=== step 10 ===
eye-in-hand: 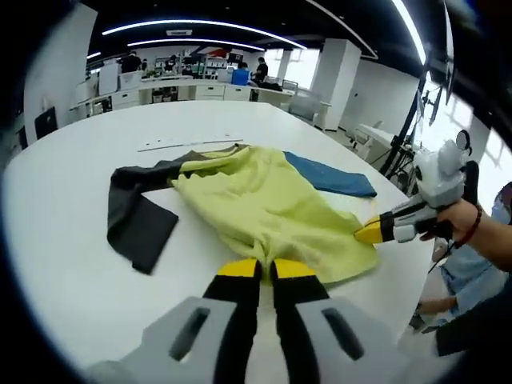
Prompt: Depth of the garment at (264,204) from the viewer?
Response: roughly 23.8 cm

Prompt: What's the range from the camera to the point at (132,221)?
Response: roughly 18.0 cm

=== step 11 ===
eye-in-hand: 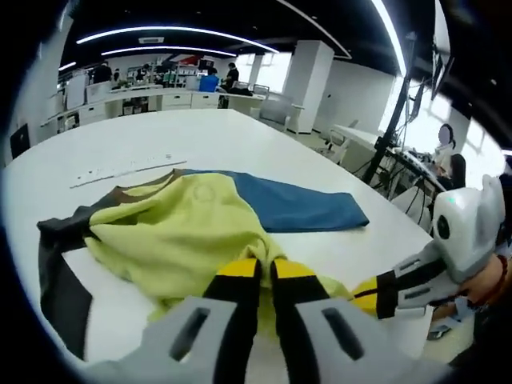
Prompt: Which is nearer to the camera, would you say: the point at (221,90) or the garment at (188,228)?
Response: the garment at (188,228)

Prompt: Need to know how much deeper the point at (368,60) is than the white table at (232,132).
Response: roughly 227.2 cm

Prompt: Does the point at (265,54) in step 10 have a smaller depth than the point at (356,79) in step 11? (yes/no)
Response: no

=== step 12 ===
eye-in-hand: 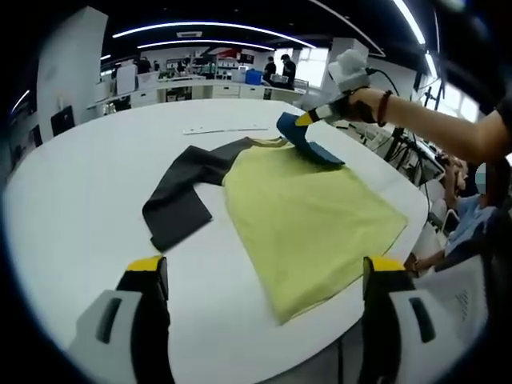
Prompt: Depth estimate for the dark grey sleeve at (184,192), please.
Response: roughly 26.6 cm

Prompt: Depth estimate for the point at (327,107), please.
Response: roughly 26.6 cm

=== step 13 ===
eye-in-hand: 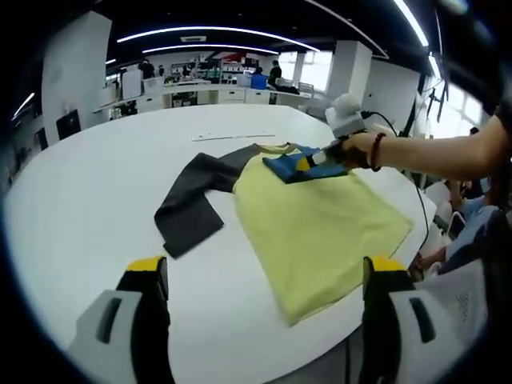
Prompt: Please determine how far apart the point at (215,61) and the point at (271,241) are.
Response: roughly 592.9 cm

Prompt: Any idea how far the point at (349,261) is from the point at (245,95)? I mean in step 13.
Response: roughly 240.3 cm

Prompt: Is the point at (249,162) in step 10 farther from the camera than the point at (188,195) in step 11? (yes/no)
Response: yes

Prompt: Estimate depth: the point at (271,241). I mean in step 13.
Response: roughly 23.5 cm

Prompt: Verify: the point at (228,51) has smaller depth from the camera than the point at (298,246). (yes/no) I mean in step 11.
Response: no

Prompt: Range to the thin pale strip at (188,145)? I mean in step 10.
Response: roughly 38.3 cm

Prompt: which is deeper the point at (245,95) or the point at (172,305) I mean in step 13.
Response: the point at (245,95)

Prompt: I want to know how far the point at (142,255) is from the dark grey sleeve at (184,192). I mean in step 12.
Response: roughly 13.1 cm

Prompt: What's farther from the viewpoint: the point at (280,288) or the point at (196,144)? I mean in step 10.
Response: the point at (196,144)

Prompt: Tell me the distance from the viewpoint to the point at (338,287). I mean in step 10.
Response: roughly 17.4 cm

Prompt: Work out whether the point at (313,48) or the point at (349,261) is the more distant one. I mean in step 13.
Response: the point at (313,48)

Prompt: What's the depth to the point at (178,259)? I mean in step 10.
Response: roughly 16.6 cm

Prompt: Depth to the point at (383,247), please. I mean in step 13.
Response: roughly 24.1 cm

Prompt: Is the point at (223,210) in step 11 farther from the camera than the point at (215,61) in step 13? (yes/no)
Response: no

